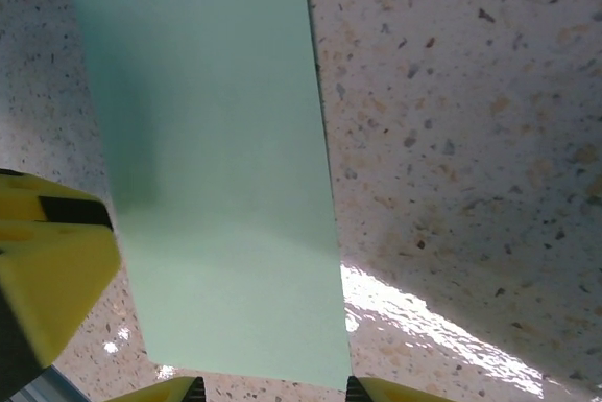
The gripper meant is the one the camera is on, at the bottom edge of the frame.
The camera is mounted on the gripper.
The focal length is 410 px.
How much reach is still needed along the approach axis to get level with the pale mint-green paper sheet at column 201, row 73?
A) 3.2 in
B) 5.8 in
A
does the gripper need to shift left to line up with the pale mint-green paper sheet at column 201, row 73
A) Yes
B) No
A
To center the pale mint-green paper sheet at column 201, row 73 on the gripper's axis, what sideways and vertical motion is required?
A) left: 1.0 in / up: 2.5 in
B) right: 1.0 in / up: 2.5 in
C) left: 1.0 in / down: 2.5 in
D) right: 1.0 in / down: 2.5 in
A
